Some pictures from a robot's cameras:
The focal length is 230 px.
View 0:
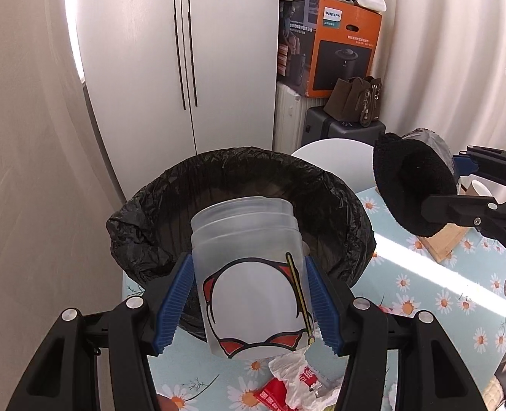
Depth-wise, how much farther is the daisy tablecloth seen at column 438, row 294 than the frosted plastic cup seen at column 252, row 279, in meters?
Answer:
0.249 m
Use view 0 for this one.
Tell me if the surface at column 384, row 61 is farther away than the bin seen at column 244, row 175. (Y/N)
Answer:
Y
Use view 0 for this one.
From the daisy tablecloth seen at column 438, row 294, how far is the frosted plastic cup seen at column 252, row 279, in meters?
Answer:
0.477 m
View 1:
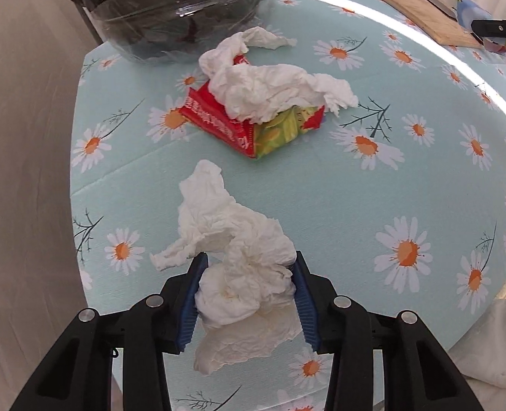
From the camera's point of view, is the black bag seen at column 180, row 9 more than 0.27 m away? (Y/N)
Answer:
N
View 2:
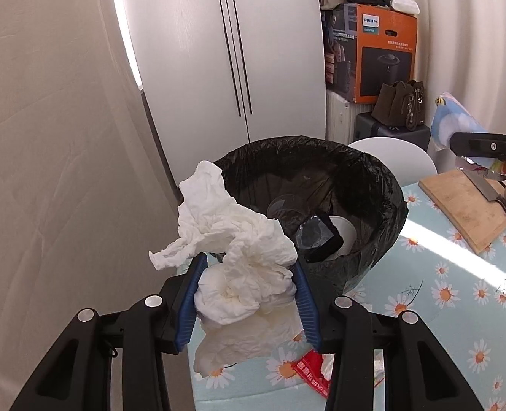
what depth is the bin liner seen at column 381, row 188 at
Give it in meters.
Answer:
0.263 m
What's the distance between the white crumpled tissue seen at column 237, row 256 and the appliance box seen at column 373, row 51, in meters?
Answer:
1.214 m
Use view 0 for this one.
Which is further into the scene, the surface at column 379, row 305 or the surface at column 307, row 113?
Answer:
The surface at column 307, row 113
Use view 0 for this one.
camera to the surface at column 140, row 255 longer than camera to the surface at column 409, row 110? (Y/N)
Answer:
N
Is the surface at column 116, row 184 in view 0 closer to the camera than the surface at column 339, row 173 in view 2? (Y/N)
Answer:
N
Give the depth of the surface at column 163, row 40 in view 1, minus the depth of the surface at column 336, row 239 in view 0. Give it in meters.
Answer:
-0.088 m
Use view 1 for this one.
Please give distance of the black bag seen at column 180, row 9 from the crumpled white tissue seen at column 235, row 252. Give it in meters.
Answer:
0.215 m
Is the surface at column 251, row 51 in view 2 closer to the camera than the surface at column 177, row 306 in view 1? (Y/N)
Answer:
N
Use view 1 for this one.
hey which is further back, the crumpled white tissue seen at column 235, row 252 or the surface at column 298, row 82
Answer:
The surface at column 298, row 82
